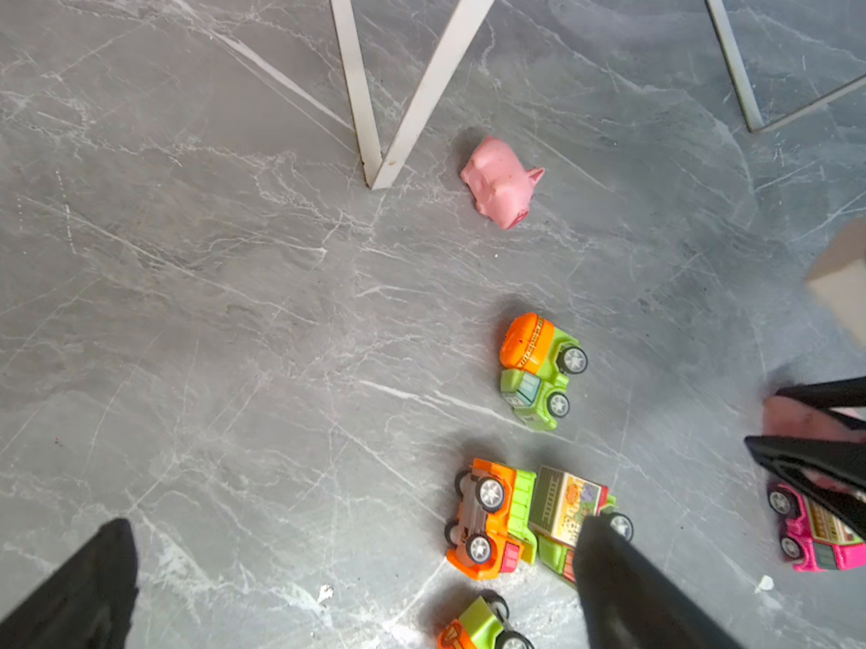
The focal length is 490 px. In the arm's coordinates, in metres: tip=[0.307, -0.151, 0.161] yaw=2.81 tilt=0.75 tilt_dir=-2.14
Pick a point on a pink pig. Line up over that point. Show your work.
Pink pig: at (499, 180)
Spot straight below the gripper: (294, 462)
Offset right in the picture ≈ 0.101 m
Offset up in the picture ≈ 0.132 m
Picture right, in the arm's axes = (cos(yaw), sin(yaw)) = (cos(2.81), sin(2.81)) = (-0.946, 0.326)
Picture up, in the arm's axes = (-sin(yaw), cos(yaw)) = (-0.326, -0.946)
Move = offset right × picture right + offset up × picture up = 0.101 × (-0.946, 0.326) + 0.132 × (-0.326, -0.946) = (-0.139, -0.092) m
New position = tip + move = (0.307, -0.151) + (-0.139, -0.092) = (0.168, -0.243) m
Length of the move = √((-0.139)² + (-0.092)²) = 0.167 m
Lined up already (within 0.02 m)? 0.167 ≥ 0.02, so no
